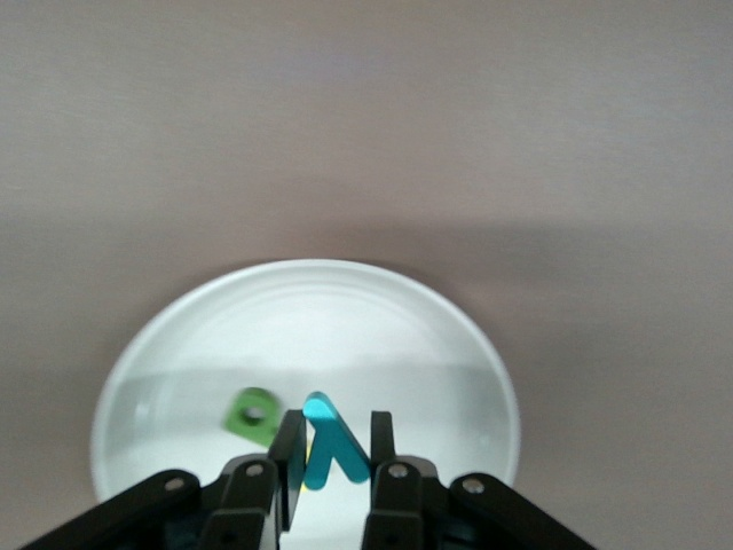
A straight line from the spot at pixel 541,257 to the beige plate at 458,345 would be 6 cm long.
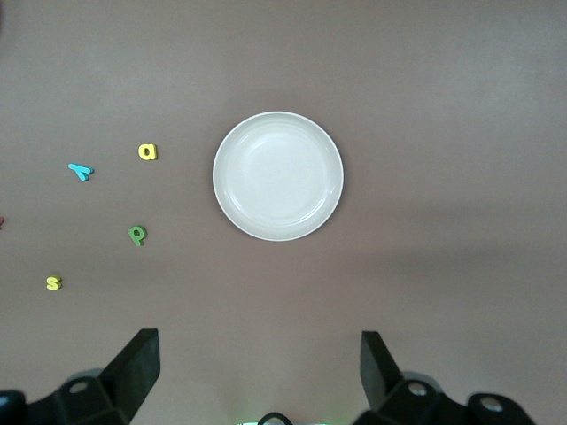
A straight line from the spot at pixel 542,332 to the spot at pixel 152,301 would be 68 cm long.
